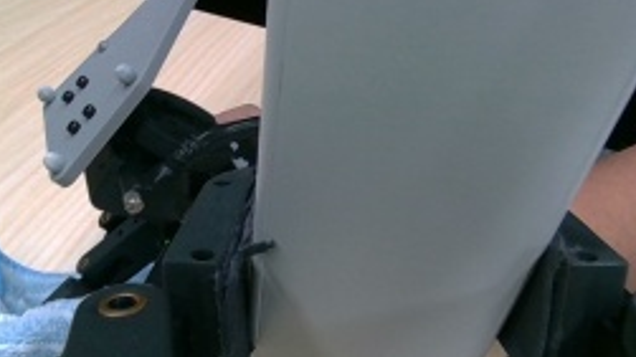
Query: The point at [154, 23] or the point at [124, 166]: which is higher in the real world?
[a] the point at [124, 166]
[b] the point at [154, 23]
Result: b
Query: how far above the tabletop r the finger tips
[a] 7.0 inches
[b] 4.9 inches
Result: a
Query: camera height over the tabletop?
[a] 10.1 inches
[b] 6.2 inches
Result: a
